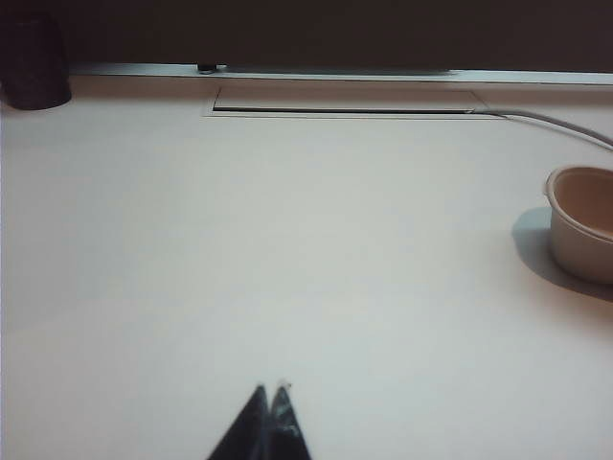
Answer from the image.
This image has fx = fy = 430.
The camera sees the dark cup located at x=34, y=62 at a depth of 20.0 in.
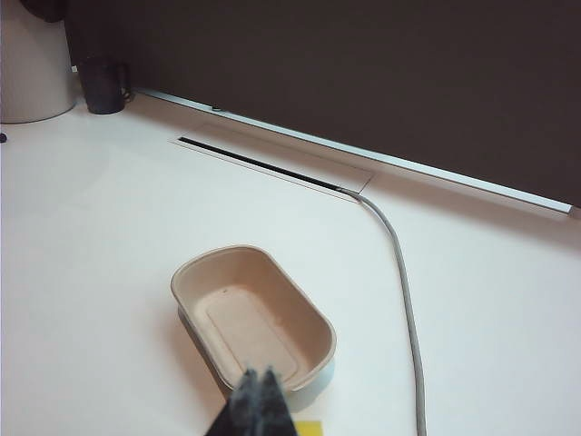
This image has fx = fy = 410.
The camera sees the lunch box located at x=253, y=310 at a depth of 18.1 in.
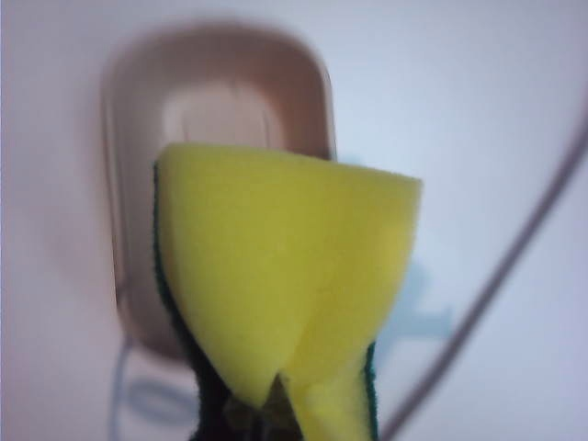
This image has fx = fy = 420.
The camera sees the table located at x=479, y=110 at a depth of 10.6 in.
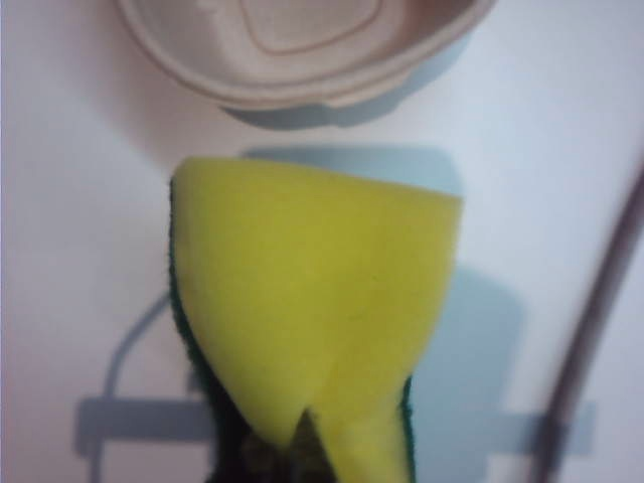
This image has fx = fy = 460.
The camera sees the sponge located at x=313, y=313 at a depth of 4.0 in.
